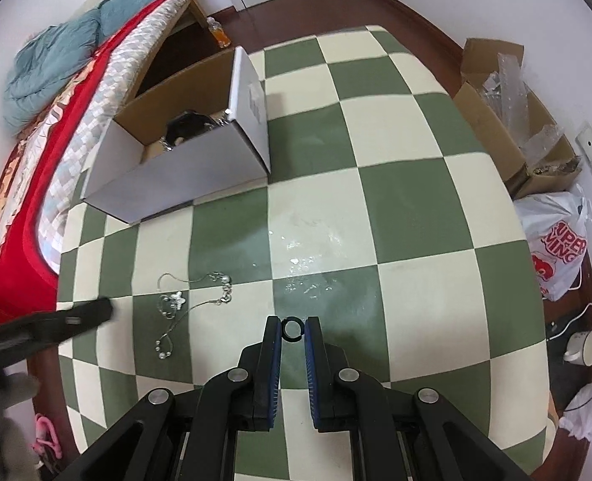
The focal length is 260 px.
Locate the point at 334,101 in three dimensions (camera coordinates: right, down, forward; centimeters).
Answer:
(3.8, -13.8, 22.7)

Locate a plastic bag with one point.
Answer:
(559,246)

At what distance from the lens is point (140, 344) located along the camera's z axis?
199 mm

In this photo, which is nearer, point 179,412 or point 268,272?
point 179,412

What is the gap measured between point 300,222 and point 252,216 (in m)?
0.041

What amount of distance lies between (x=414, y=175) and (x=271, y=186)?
116 mm

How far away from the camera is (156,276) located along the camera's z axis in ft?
0.712

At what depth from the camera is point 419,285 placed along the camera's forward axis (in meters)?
0.159

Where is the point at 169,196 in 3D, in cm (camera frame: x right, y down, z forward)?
(-11.7, -4.2, 21.9)

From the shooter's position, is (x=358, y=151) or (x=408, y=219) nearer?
(x=408, y=219)

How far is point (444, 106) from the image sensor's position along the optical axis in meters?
0.196

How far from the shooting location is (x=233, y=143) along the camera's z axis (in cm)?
17.2

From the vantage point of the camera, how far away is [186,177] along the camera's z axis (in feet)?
0.649

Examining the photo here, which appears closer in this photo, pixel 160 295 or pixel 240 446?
pixel 240 446

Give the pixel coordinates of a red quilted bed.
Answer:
(21,191)

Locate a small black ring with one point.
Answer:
(293, 329)

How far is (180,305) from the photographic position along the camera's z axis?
201 mm

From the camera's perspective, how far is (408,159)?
18.9cm

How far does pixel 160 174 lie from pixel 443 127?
0.247 metres

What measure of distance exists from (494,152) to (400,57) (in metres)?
0.420

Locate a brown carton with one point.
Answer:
(509, 140)
